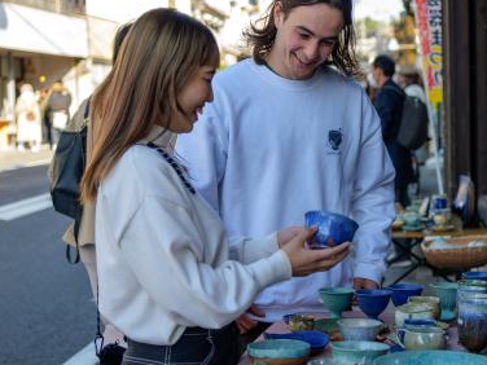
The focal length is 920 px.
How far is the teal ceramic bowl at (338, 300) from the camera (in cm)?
302.1
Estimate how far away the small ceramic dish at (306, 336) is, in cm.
265.0
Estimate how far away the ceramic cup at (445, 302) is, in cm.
302.0
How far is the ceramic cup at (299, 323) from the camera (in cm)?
285.2
